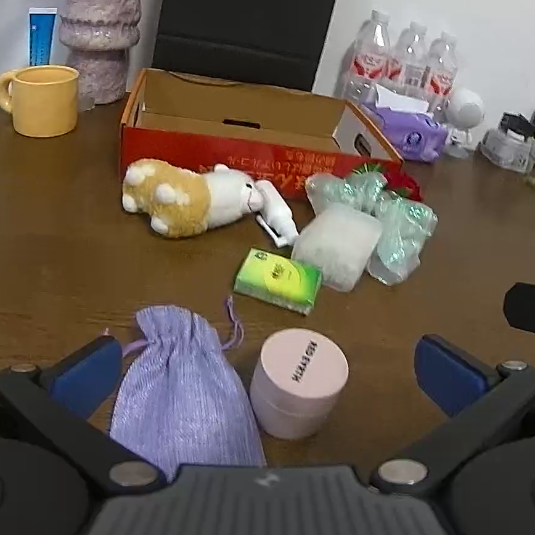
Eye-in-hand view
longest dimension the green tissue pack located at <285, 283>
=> 6.7 cm.
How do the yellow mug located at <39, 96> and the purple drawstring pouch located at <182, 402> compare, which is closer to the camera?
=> The purple drawstring pouch.
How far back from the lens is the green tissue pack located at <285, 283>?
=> 38.1 cm.
